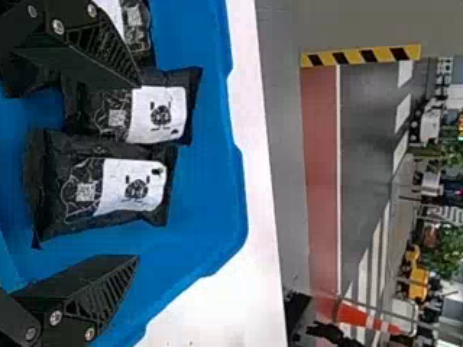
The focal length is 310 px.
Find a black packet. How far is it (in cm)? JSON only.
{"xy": [97, 180], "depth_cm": 25.0}
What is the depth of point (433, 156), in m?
8.01
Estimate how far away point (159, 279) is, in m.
0.31
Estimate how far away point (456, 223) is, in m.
10.35
